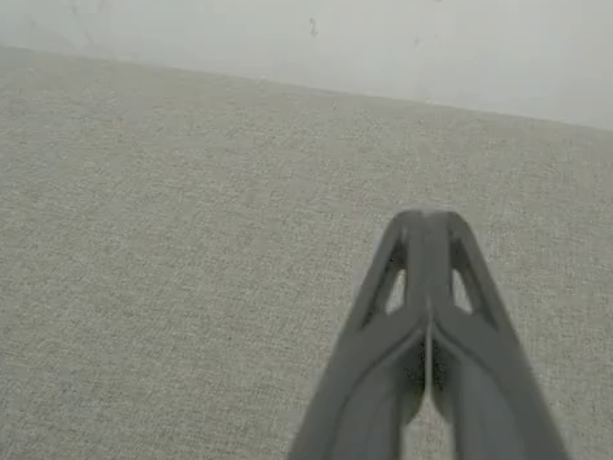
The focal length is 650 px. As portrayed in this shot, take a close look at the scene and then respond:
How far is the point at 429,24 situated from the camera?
1.975 feet

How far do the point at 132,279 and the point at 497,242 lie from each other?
0.19 meters

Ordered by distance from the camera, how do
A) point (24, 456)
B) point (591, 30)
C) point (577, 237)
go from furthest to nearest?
point (591, 30)
point (577, 237)
point (24, 456)

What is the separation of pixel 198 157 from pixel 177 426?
7.75 inches

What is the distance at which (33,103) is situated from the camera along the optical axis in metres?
0.49

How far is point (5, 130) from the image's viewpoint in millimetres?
463

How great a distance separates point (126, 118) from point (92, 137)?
3.2 cm

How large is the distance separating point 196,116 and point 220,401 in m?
0.25

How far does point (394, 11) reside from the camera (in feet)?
1.99

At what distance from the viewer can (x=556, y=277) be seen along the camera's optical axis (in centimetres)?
31.5

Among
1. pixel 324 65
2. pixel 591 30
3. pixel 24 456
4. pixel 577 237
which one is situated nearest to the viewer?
pixel 24 456

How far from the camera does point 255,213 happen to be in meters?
0.37

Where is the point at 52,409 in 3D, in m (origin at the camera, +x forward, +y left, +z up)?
(0.282, 0.099, -0.071)

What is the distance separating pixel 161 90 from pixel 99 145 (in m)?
0.09

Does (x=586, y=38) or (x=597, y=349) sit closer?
(x=597, y=349)

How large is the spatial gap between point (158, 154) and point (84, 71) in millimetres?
171

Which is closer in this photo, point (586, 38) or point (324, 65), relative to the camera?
point (586, 38)

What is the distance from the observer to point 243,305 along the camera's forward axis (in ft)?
1.03

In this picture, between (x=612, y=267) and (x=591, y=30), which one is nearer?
(x=612, y=267)

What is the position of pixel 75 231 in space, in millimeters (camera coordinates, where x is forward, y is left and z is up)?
(367, 119, 0)

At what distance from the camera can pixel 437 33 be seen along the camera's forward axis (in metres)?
0.60

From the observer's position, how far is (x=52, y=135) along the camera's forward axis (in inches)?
17.91

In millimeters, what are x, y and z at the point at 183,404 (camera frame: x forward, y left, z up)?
(277, 48, -70)
